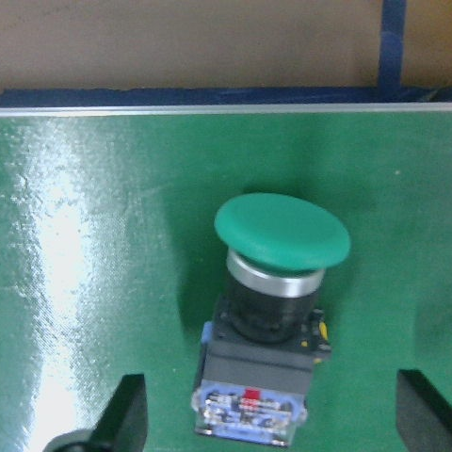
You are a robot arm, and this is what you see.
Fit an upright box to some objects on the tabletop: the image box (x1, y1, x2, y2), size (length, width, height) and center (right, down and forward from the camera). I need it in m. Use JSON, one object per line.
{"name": "green push button switch", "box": [215, 193, 350, 272], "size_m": [0.041, 0.016, 0.020], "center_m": [0.017, 0.001, 0.134]}

